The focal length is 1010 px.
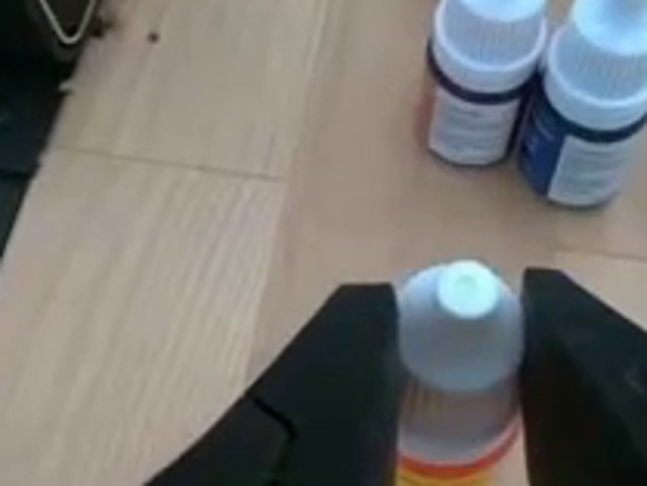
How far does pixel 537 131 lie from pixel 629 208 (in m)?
0.025

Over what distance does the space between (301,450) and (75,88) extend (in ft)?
0.435

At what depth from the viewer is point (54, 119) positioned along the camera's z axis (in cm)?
18.4

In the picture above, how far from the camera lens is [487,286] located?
100 mm

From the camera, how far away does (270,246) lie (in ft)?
0.565

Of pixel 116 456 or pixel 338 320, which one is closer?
pixel 338 320

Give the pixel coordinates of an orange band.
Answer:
[450, 472]

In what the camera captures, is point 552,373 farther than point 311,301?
No

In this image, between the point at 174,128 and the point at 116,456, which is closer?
the point at 116,456

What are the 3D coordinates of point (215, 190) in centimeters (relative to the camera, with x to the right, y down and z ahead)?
(-1.9, -0.9, 17.7)

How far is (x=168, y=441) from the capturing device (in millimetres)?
159

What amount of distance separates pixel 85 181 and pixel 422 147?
0.197ft

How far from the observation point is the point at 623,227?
0.172 meters

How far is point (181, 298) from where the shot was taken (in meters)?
0.168

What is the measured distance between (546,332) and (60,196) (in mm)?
110

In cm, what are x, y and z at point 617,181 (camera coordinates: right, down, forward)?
(5.0, -1.1, 17.0)

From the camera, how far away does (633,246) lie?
0.171 m

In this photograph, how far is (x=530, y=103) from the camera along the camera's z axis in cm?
16.4
